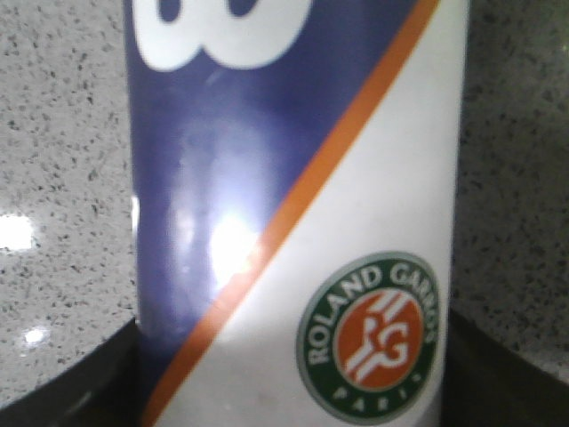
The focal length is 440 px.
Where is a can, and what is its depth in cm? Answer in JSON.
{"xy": [295, 122], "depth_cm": 7.2}
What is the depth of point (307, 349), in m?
0.077
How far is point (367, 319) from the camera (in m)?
0.080
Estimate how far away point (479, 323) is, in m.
0.141
